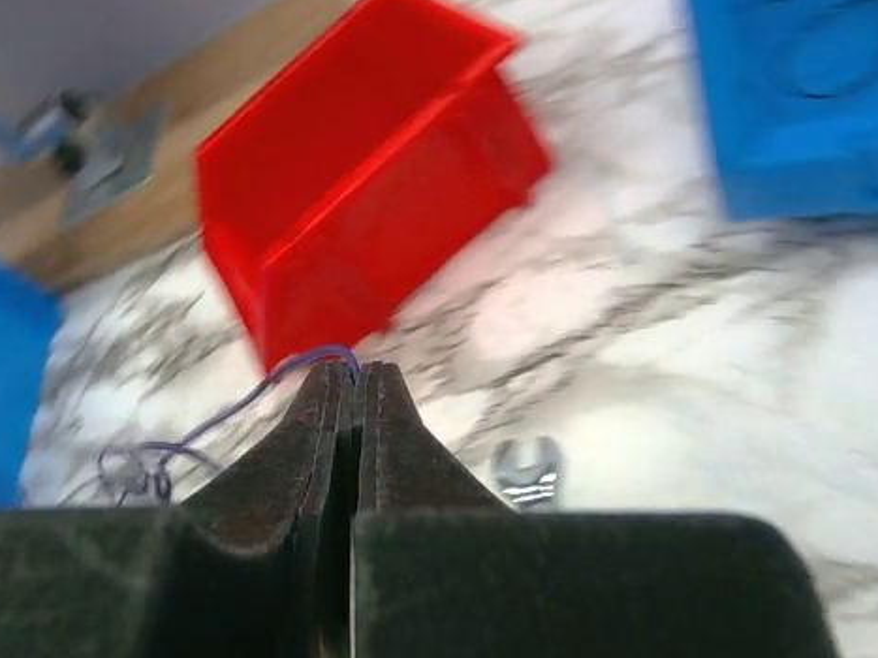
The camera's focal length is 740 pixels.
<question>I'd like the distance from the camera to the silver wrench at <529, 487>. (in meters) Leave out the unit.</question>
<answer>0.272</answer>
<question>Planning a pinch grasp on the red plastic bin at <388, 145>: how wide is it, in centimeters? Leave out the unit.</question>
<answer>18.0</answer>
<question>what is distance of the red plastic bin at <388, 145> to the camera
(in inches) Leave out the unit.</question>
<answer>11.8</answer>
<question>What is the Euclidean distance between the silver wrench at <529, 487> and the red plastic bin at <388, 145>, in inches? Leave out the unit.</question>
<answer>5.7</answer>
